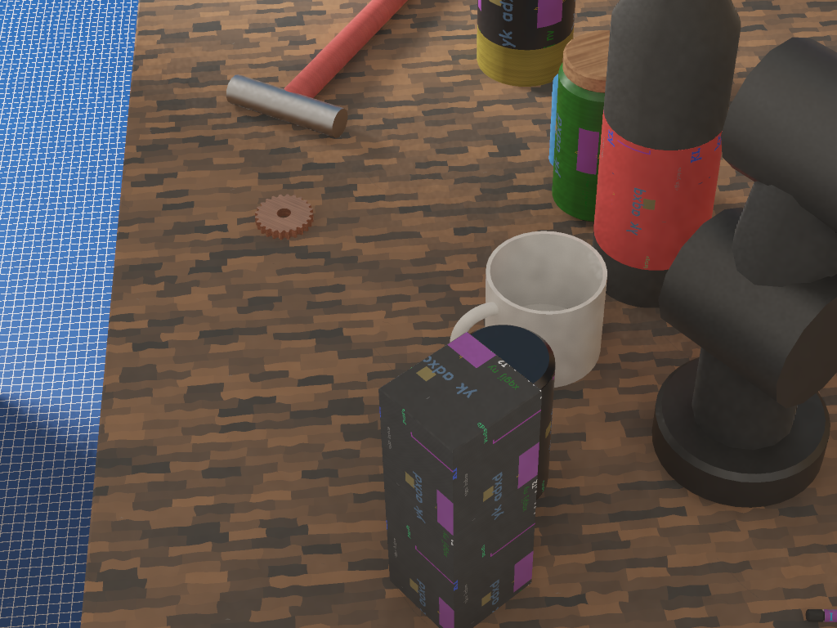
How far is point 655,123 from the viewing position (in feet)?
3.40

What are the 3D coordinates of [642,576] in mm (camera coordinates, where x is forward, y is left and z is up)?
(984, -147, -172)

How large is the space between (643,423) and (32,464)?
1160 mm

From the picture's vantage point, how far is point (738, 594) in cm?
97.3

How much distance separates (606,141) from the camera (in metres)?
1.08

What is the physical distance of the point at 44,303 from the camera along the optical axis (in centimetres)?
222.8

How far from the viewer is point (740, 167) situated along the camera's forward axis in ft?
3.01

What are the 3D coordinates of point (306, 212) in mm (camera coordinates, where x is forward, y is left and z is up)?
(1236, 92, 84)

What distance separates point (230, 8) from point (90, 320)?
0.85 metres

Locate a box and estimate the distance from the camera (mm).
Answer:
[460, 482], 843 mm

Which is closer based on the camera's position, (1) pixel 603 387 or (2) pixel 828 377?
(2) pixel 828 377

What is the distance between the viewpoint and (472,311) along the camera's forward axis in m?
1.07

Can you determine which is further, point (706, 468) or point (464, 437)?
point (706, 468)

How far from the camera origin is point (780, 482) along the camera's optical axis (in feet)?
3.29

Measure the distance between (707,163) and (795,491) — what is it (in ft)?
0.78

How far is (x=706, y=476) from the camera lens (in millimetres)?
1008

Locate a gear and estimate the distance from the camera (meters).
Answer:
(284, 225), 1.225 meters

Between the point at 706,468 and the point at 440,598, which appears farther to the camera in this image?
the point at 706,468

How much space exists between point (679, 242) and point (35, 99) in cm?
172.9
